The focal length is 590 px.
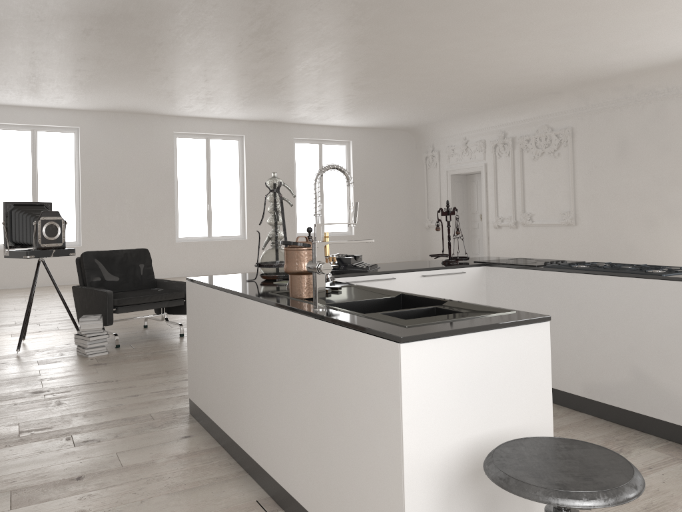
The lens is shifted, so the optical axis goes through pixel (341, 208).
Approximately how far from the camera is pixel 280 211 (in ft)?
11.7

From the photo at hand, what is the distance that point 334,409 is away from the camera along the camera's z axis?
210 cm

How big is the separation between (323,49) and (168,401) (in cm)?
610

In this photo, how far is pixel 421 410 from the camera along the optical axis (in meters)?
1.77

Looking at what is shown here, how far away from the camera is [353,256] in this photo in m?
4.26

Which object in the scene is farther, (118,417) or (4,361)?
(4,361)

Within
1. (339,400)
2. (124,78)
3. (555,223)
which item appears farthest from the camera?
(555,223)

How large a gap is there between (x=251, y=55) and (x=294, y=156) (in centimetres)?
666

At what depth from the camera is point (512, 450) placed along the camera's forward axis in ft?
5.42

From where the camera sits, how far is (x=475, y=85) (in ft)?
37.8

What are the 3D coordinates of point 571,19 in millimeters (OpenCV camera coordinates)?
(3043, -2508, 7785)

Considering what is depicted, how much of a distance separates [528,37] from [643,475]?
7004 millimetres

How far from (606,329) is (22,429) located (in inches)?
142

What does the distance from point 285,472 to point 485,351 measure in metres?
1.13

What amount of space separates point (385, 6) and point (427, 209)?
10.4m

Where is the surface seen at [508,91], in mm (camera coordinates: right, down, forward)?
(3460, -2432, 12161)

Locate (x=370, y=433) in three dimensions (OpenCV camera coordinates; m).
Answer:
(0.10, 0.72, 1.89)

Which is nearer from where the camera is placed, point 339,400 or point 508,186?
point 339,400

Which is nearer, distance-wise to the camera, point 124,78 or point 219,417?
point 219,417

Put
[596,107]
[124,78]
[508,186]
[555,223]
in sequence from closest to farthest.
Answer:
[124,78]
[596,107]
[555,223]
[508,186]

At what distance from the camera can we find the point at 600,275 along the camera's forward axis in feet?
11.6

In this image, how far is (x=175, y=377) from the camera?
476 centimetres

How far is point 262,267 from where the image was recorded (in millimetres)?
3507
